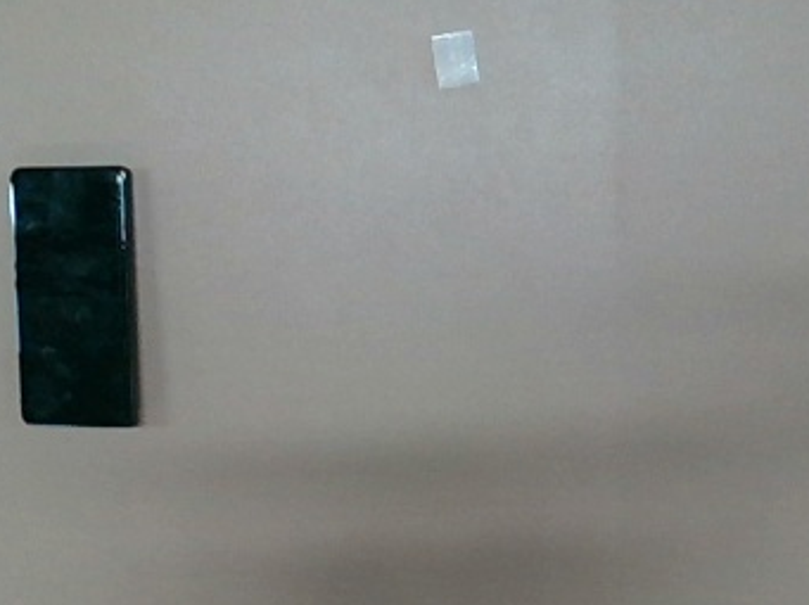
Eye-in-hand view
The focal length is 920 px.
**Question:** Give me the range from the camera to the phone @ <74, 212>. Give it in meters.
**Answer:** Its depth is about 0.545 m.

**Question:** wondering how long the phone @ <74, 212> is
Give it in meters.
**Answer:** I'd guess 0.154 m.

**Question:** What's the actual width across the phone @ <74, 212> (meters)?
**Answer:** Something like 0.072 m.

